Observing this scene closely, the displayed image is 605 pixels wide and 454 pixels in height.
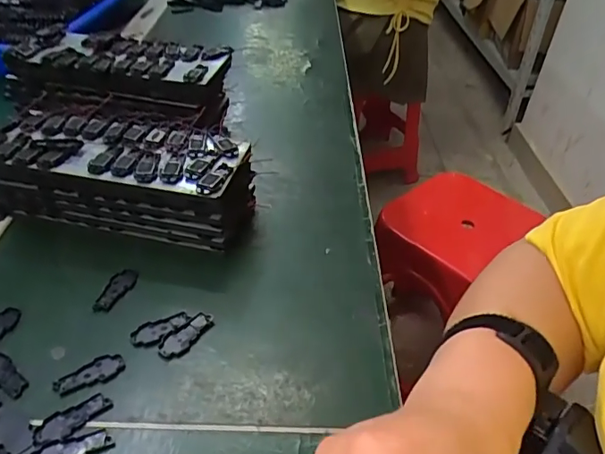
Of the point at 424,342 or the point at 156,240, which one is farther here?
the point at 424,342

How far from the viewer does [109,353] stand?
0.310 meters

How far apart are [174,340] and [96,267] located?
0.096 m

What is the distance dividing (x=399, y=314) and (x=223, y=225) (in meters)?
1.059

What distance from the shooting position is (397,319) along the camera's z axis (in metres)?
1.323

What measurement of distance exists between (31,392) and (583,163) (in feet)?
5.242

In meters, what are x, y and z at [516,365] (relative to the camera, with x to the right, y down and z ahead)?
(0.107, 0.070, 0.250)

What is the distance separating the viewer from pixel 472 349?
260 mm

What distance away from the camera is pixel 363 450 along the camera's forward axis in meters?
0.170

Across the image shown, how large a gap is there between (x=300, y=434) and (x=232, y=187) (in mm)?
182

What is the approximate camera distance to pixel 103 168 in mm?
365

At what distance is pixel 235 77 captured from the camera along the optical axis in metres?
0.613

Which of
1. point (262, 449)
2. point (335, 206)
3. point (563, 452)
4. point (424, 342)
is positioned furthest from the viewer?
point (424, 342)

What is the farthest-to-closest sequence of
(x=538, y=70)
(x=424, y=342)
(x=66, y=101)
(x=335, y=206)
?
(x=538, y=70)
(x=424, y=342)
(x=66, y=101)
(x=335, y=206)

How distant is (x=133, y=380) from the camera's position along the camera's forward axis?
11.72 inches

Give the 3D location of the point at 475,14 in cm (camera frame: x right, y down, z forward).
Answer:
(76.4, -93.6, 220.5)

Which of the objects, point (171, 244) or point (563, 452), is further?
point (171, 244)

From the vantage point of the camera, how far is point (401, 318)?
4.355 feet

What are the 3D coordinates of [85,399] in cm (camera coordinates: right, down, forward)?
(-12.5, 9.9, 28.7)

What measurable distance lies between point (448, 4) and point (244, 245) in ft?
8.496

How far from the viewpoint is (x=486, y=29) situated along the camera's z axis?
2154 mm

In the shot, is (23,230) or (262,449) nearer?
(262,449)

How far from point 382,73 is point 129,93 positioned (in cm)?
113.1
